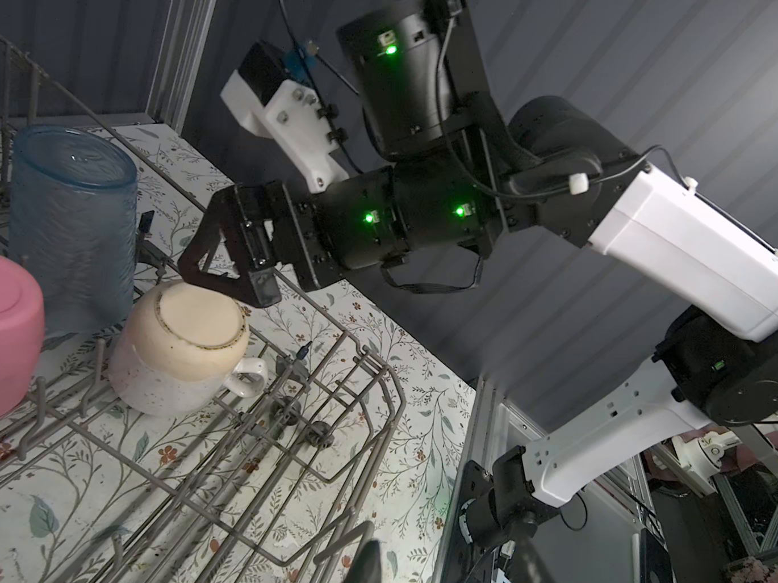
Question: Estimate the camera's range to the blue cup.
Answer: 26.4 cm

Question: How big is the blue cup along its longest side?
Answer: 15.5 cm

